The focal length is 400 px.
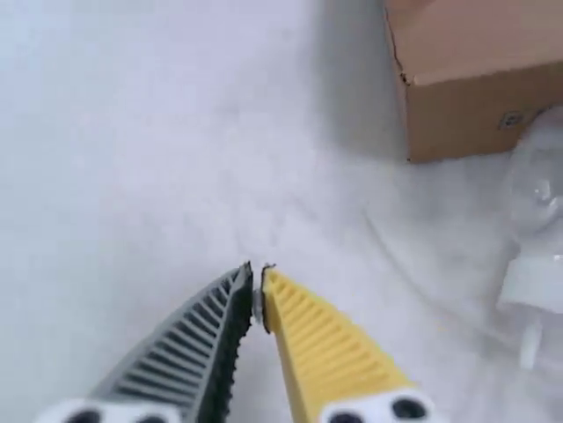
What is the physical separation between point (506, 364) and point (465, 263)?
0.117 feet

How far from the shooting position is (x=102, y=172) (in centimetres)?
22.2

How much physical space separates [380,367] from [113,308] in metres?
0.14

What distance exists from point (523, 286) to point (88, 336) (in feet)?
0.60

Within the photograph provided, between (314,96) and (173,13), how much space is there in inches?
4.90

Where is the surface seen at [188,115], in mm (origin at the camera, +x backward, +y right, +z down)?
(-218, -51, -53)

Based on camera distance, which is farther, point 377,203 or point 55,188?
point 55,188

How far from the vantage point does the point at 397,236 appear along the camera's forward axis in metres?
0.16

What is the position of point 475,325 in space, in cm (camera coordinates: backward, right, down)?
(-13.8, 6.7, 3.9)

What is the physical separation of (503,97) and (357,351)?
0.09 metres

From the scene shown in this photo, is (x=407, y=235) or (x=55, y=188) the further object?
(x=55, y=188)

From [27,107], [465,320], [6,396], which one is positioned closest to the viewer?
[465,320]

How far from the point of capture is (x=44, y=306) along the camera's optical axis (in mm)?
201

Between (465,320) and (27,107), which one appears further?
(27,107)

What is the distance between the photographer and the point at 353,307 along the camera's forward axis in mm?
154

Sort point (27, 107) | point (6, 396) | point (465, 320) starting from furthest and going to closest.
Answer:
point (27, 107)
point (6, 396)
point (465, 320)

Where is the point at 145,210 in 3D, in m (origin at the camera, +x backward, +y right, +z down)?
(-0.203, -0.070, -0.002)

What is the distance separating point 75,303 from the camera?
7.69 inches

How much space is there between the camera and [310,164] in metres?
0.18

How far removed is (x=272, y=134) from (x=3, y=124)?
0.20 metres

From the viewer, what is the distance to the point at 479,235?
5.85 inches

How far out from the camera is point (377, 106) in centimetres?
18.3

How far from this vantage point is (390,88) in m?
0.18
